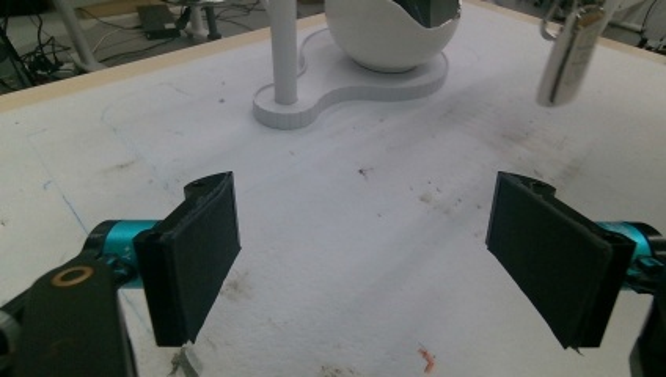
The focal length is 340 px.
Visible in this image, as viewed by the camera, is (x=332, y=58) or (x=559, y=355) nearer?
(x=559, y=355)

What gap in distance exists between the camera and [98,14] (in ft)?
6.395

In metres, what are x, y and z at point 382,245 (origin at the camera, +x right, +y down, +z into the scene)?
(0.031, 0.036, 0.215)

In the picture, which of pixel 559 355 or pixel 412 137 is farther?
pixel 412 137

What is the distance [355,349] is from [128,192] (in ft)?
0.593

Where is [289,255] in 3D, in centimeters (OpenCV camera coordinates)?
(-2.6, 4.0, 20.5)

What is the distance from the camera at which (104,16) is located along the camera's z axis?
6.438ft

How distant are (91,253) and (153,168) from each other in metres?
0.192

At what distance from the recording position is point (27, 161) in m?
0.246

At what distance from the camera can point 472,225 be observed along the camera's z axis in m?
0.232

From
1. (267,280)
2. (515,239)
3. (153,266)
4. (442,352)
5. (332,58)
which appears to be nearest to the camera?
(153,266)

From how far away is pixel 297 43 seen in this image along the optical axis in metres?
0.425

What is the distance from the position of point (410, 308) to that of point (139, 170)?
209 mm

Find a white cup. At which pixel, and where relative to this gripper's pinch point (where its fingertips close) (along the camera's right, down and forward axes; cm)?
(385, 40), offset (3.8, -14.2, 19.4)

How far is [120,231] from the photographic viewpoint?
80 millimetres

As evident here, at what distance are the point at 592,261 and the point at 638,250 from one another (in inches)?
0.50

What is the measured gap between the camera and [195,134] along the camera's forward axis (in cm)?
28.2

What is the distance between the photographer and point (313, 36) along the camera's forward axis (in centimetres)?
41.4
